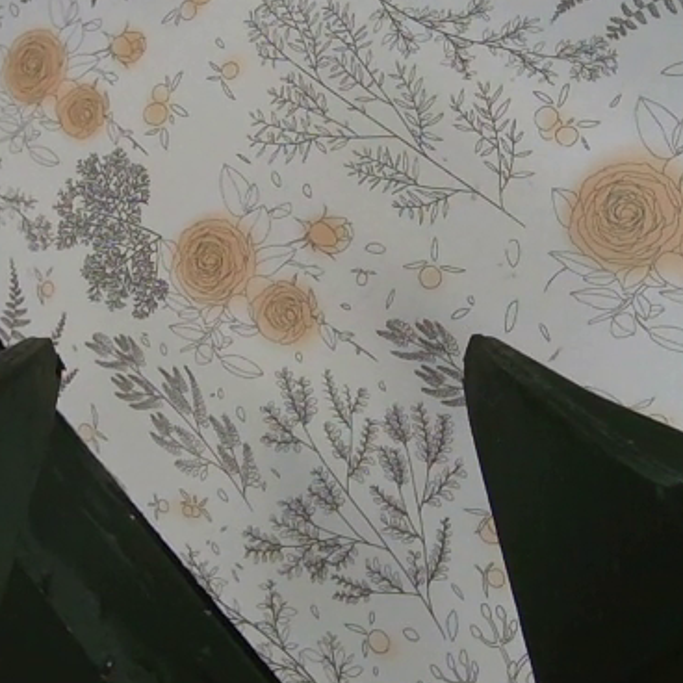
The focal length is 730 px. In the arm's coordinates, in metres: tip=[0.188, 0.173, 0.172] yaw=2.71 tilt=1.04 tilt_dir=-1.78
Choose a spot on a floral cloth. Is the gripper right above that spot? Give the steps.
Floral cloth: pixel (258, 103)
Where the gripper would land: (404, 351)
Gap right in the picture ≈ -0.062 m
Gap up in the picture ≈ 0.111 m
Picture right, in the arm's axes = (cos(yaw), sin(yaw)) = (cos(2.71), sin(2.71)) = (-0.908, 0.418)
Picture up, in the arm's axes = (-sin(yaw), cos(yaw)) = (-0.418, -0.908)
Move = gap right × picture right + gap up × picture up = -0.062 × (-0.908, 0.418) + 0.111 × (-0.418, -0.908) = (0.010, -0.127) m
New position = tip + move = (0.188, 0.173) + (0.010, -0.127) = (0.198, 0.046) m
Length of the move = √(0.010² + (-0.127)²) = 0.127 m
Lined up (within 0.02 m)? 0.127 ≥ 0.02, so no
